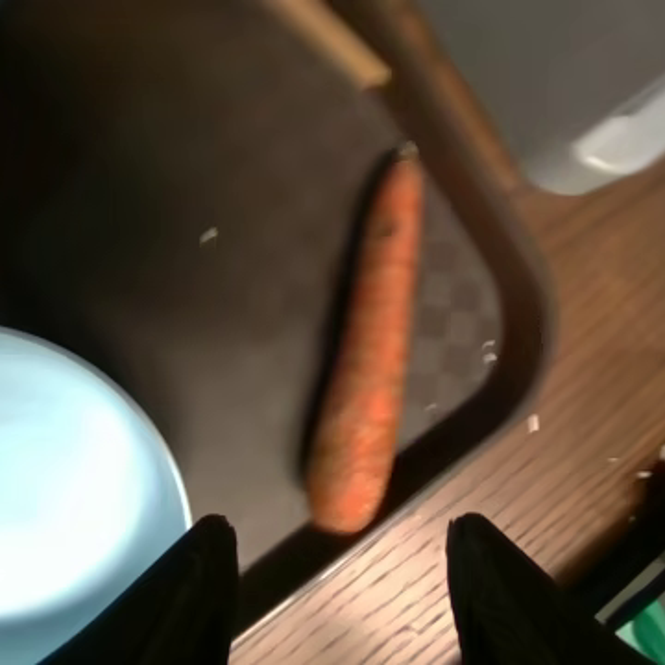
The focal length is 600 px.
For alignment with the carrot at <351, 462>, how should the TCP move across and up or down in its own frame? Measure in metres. 0.005 right, then 0.048 down
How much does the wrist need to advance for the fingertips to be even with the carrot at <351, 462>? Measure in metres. 0.082
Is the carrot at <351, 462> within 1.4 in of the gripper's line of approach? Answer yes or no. No
